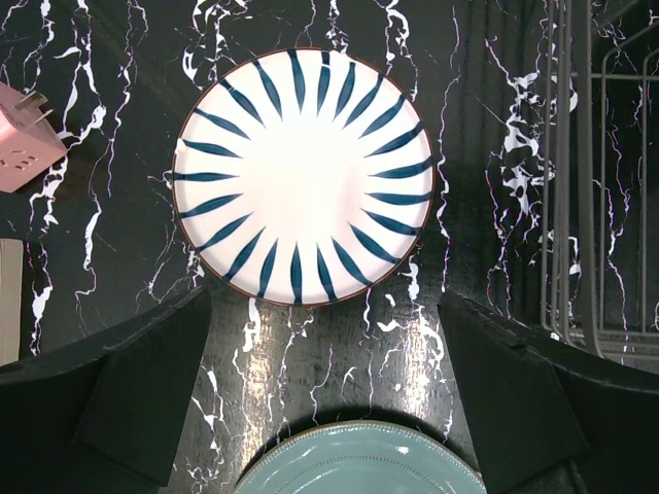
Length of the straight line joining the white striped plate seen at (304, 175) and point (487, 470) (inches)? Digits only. 10.0
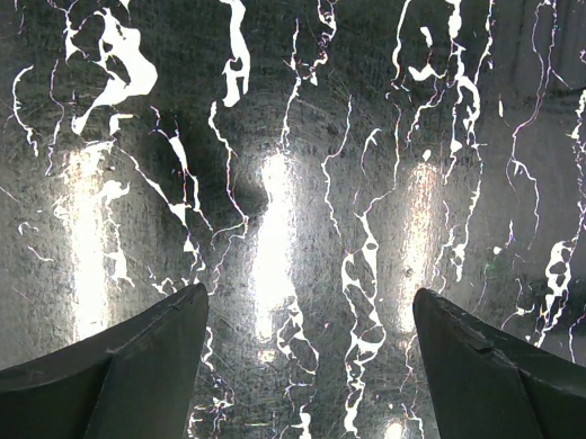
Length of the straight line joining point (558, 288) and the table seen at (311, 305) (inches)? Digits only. 7.8
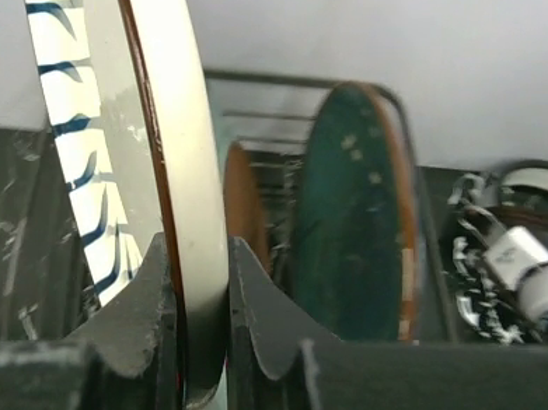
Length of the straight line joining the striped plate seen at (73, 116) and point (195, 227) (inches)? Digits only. 6.7
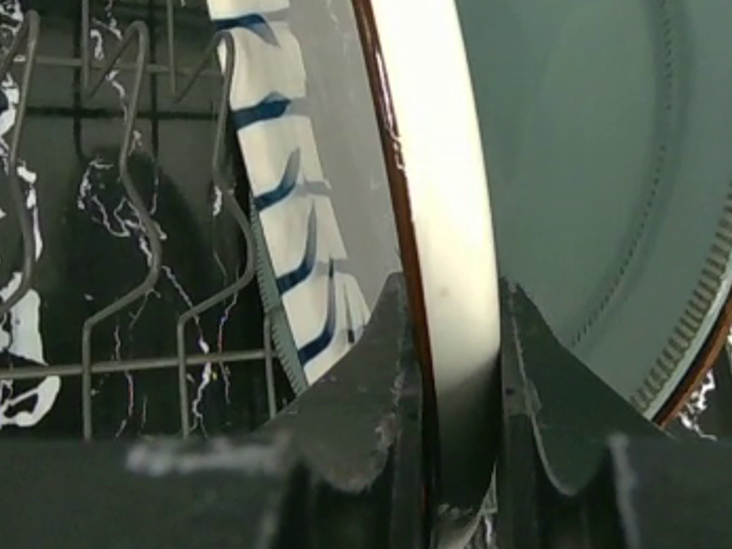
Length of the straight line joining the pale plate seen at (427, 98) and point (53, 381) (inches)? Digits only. 9.5
